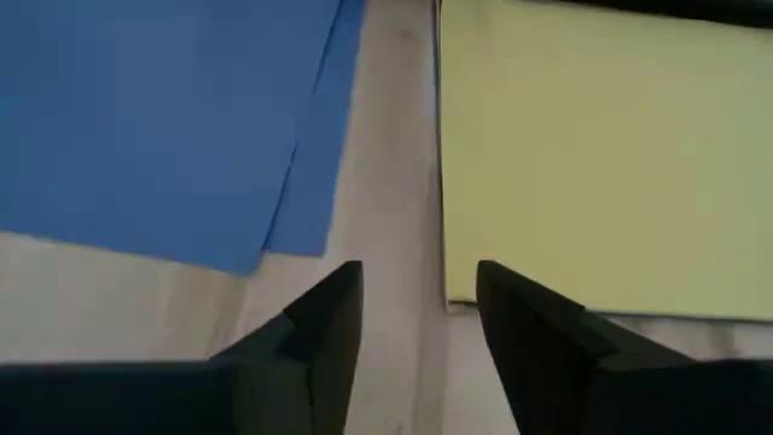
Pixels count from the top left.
Q: remaining gripper advance to the yellow sheet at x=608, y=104?
A: about 18.6cm
Q: how much sideways and how much vertical for the gripper to target the yellow sheet
A: 14.4cm to the right; 3.5cm up
